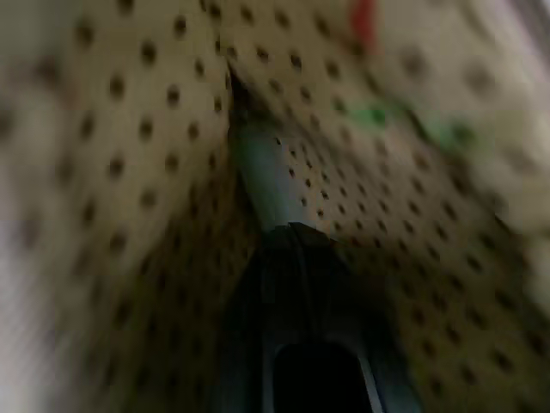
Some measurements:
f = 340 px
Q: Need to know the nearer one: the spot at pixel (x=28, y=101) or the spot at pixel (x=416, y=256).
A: The spot at pixel (x=28, y=101).
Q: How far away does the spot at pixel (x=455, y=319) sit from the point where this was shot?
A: 74 millimetres.
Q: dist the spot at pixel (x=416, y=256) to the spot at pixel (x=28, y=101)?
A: 86 millimetres.
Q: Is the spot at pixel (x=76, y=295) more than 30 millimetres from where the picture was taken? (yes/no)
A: Yes.
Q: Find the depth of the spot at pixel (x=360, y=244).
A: 99 millimetres.
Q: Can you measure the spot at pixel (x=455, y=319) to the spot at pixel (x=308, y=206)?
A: 55 millimetres.
